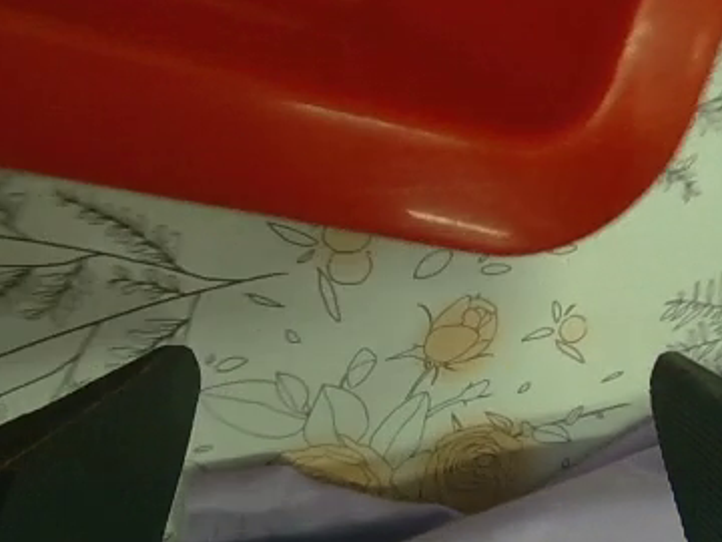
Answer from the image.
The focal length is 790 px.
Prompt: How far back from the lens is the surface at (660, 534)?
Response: Approximately 21.5 centimeters

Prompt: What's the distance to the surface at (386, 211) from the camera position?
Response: Approximately 8.1 centimeters

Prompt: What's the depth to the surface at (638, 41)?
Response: Approximately 7.9 centimeters

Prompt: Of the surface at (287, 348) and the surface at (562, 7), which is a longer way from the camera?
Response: The surface at (287, 348)

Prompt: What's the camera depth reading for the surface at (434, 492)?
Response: Approximately 19.9 centimeters

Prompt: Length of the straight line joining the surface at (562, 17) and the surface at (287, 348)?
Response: Approximately 10.3 centimeters

